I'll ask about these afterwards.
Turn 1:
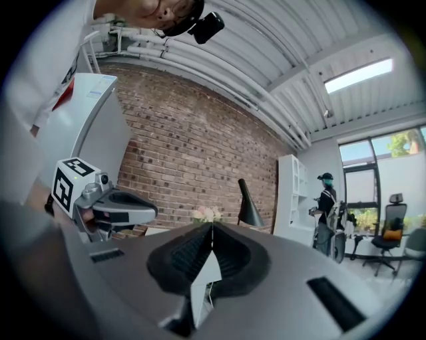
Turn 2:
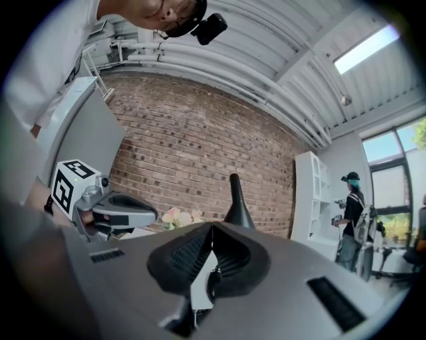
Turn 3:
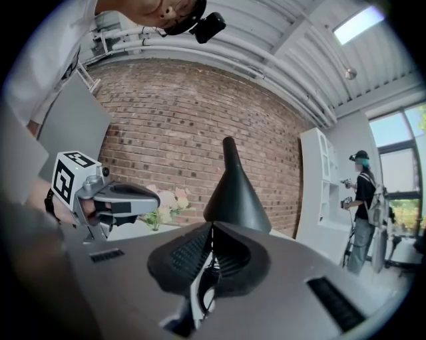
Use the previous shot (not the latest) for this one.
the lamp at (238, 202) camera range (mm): 373
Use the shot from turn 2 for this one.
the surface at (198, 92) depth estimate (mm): 1088
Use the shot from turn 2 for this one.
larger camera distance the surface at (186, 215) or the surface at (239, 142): surface at (239, 142)
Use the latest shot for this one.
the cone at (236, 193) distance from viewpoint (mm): 210
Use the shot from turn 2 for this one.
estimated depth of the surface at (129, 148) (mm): 739
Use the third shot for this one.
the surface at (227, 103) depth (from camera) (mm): 929
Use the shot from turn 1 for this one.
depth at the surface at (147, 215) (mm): 145
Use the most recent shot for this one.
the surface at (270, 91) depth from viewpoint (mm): 1216
